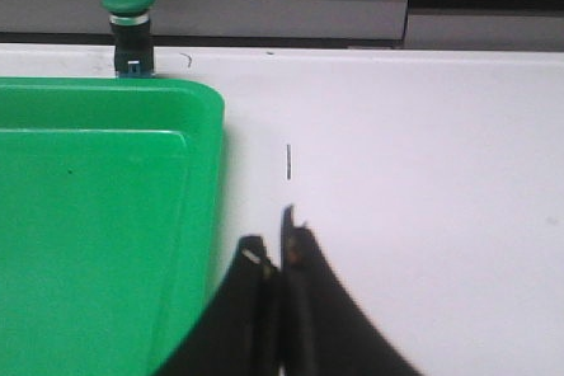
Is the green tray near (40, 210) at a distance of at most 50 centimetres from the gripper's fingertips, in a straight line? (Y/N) Y
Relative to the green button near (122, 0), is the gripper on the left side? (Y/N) N
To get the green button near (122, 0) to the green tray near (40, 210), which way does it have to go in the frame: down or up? down
